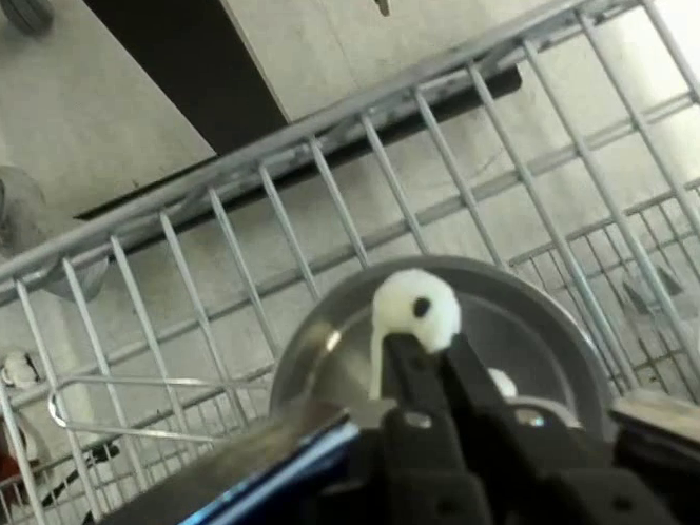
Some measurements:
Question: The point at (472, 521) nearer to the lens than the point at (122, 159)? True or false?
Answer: True

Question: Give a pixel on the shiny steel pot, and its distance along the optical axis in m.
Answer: (542, 325), 0.228 metres

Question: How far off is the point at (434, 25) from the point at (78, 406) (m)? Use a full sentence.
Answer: Measured point to point, the point at (78, 406) and the point at (434, 25) are 0.701 metres apart.

